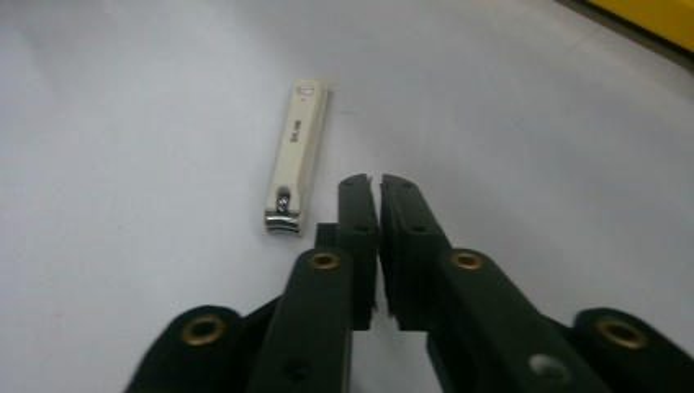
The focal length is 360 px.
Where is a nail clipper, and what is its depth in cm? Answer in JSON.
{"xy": [298, 153], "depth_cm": 12.9}
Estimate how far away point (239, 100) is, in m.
0.152
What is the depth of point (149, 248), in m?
0.118
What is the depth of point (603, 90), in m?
0.159
